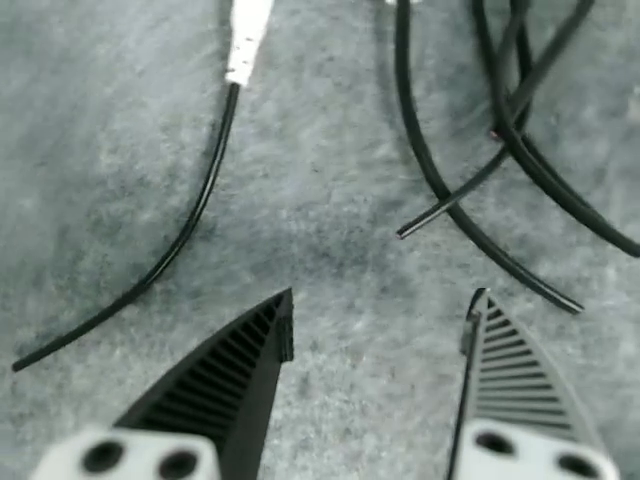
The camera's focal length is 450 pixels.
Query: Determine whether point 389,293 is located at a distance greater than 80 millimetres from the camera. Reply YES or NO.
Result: YES
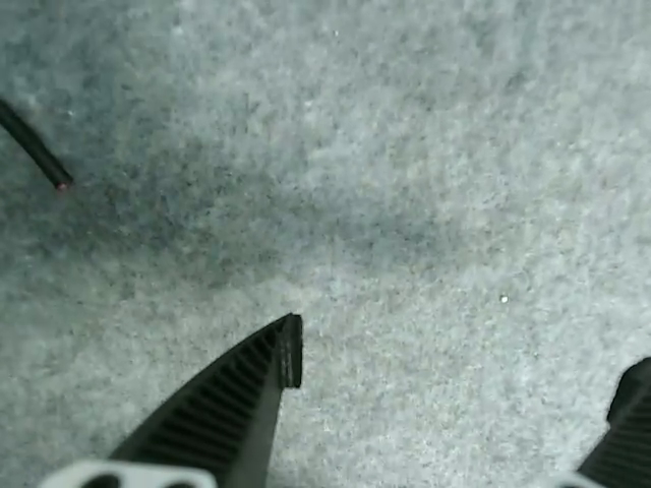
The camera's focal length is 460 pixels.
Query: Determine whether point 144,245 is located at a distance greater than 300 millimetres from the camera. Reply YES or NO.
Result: NO
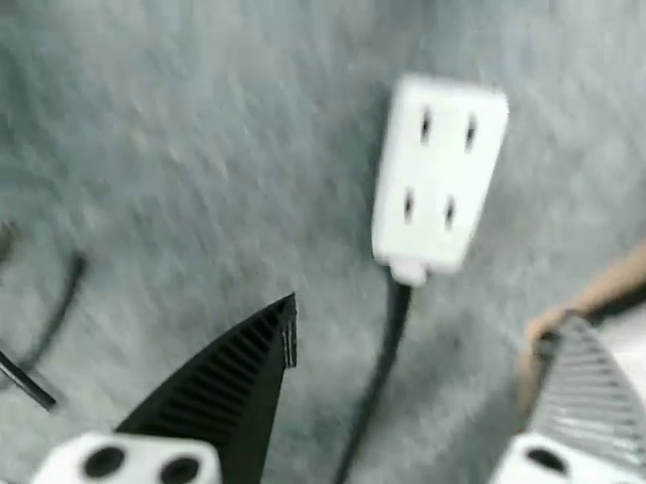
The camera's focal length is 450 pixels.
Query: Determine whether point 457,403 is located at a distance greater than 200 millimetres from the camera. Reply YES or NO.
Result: NO
